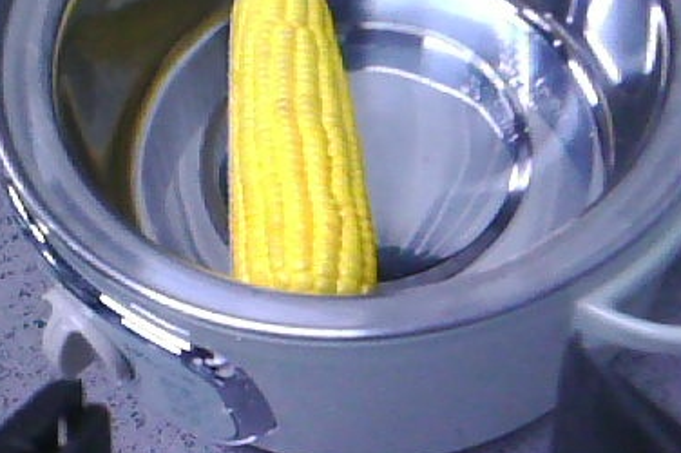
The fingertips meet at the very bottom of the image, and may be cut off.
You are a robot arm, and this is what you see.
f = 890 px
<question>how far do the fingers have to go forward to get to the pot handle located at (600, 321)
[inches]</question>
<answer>4.5 inches.</answer>
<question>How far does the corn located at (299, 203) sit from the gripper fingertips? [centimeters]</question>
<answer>18.2 centimeters.</answer>
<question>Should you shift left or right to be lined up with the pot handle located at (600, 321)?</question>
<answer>Right.</answer>
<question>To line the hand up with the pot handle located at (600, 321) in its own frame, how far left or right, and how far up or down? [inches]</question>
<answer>Right: 2.9 inches; down: 1.8 inches.</answer>
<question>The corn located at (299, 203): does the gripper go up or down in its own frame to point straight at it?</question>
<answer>Down.</answer>
